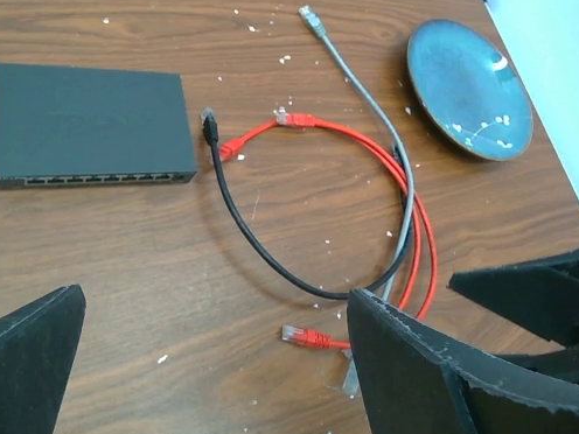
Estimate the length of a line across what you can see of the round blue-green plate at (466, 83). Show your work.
Actual size ≈ 21.1 cm
Edge pixels: (427, 22), (512, 158)
Size in the image = sqrt((512 - 427)^2 + (158 - 22)^2) = 160 px
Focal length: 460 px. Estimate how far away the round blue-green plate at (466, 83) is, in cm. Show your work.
Distance = focal length * actual size / size in the image = 460 * 21.1 / 160 = 60.7 cm
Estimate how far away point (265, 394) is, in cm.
38.0
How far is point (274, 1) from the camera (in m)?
0.540
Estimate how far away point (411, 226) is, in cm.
49.6
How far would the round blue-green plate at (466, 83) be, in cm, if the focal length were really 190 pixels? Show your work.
Distance = focal length * actual size / size in the image = 190 * 21.1 / 160 = 25.1 cm
